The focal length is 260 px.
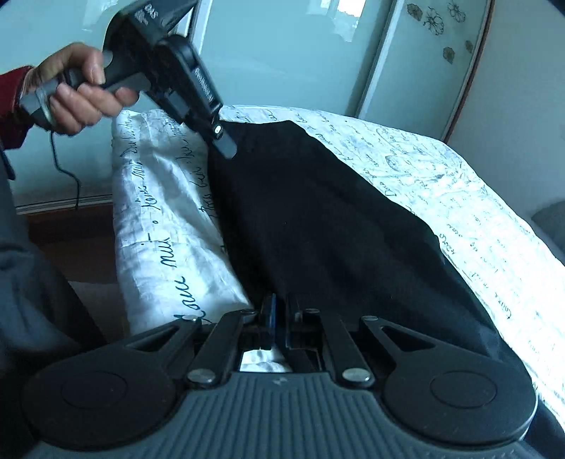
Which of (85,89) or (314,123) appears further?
(314,123)

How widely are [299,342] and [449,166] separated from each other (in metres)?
0.80

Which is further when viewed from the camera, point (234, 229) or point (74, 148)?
point (74, 148)

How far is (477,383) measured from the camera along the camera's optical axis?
4.3 cm

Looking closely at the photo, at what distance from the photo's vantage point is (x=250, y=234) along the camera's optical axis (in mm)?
225

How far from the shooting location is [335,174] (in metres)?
0.34

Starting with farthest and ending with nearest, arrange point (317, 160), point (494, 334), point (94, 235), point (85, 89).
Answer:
1. point (94, 235)
2. point (317, 160)
3. point (494, 334)
4. point (85, 89)

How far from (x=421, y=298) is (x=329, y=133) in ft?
1.36

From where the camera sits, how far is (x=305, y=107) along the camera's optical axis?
2.984 ft

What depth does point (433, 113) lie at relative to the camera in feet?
3.85

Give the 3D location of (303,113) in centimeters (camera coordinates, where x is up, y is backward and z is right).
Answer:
(28.1, -55.5, 5.4)

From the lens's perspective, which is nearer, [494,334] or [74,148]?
[494,334]

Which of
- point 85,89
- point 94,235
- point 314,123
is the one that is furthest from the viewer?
point 94,235

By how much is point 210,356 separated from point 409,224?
0.30 metres

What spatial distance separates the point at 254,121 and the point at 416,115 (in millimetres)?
1100

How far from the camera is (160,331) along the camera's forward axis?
77 mm

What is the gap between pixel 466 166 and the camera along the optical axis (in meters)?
0.70

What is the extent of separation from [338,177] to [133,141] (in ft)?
0.94

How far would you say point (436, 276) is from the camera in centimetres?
25.0

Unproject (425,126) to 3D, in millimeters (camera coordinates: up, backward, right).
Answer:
(614, -1225, 814)

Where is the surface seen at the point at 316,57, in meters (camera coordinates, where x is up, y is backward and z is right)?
(0.631, -0.767, 0.130)

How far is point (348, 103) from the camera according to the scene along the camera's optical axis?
38.08 inches

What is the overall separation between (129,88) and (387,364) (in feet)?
0.86
